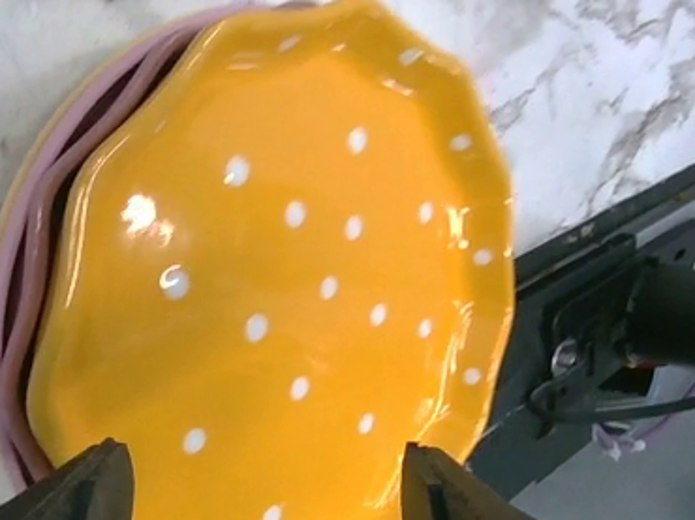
For the dark frame rail at (553, 269) to end up horizontally centred in the image, which way sideways does it need to move?
Left.

Which way across the photo must the dark frame rail at (553, 269) be dragged so that it reaches the scalloped orange plate at (275, 286)? Answer right or left.
Left.

In the frame, are the jaws right or left of the pink plate at (15, 286)?
Right.

Relative to the pink plate at (15, 286), is the dark frame rail at (553, 269) farther from or closer to the camera?
Farther.

